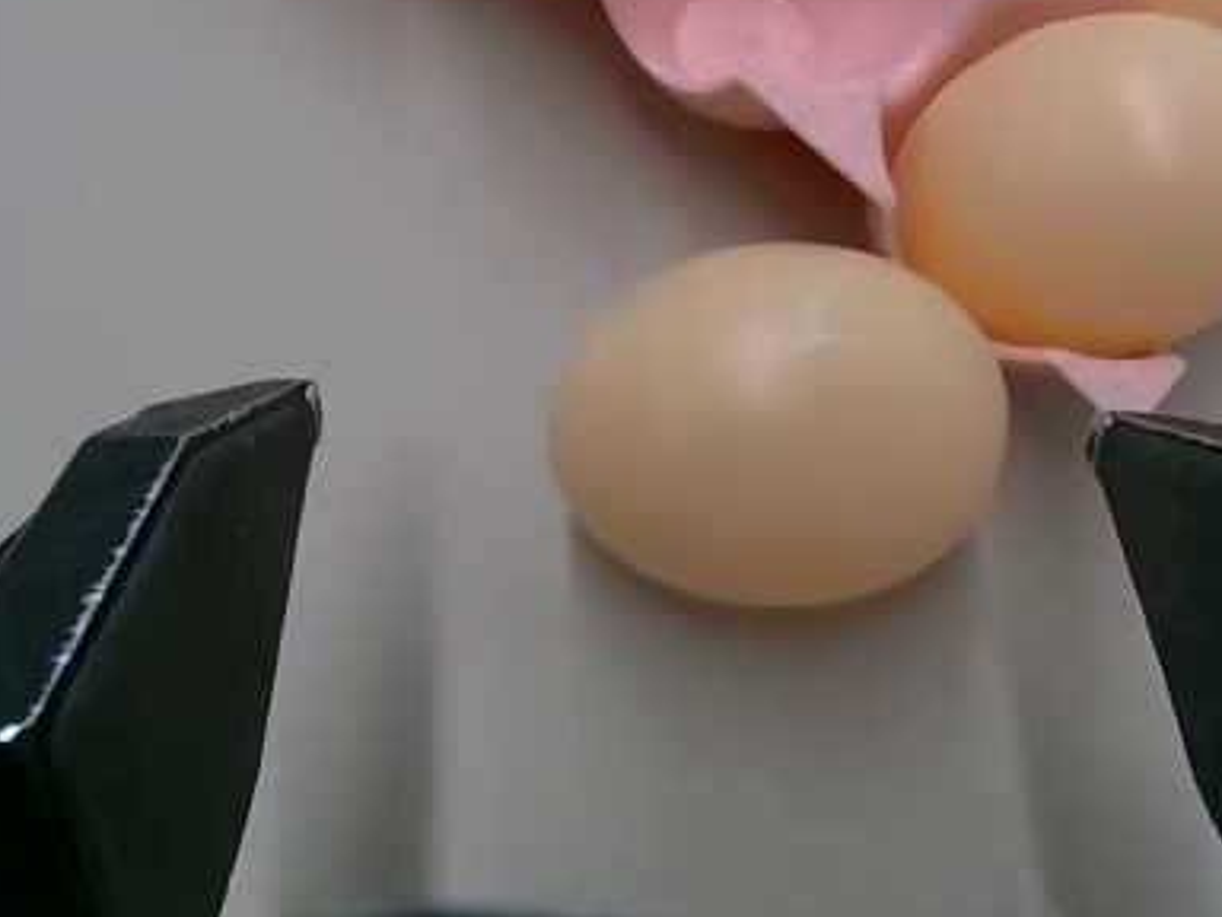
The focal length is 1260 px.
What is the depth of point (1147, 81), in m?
0.13
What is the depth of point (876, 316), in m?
0.12
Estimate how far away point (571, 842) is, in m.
0.12
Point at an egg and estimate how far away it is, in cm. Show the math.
Location: (781, 415)
Edge pixels: (552, 426), (1004, 426)
Apparent size = 1004 - 552 = 452 px
Real size ≈ 4.5 cm
Distance from the camera = focal length * real size / apparent size = 1260 * 4.5 / 452 = 12.5 cm
